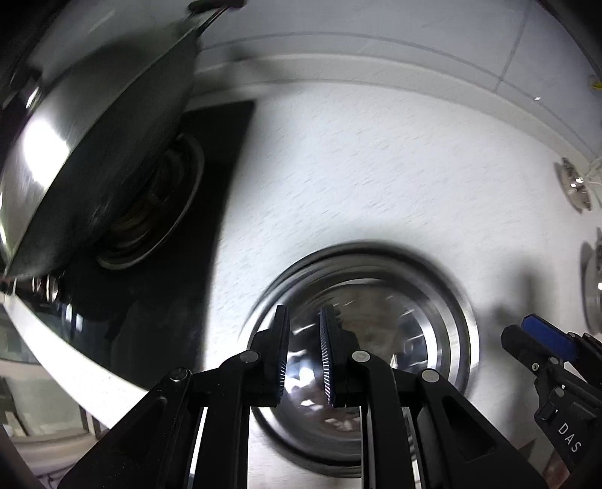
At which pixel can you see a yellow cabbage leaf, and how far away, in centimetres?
No yellow cabbage leaf in view, so I can't say.
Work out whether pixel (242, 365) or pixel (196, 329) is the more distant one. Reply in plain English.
The more distant is pixel (196, 329).
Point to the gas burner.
(158, 211)
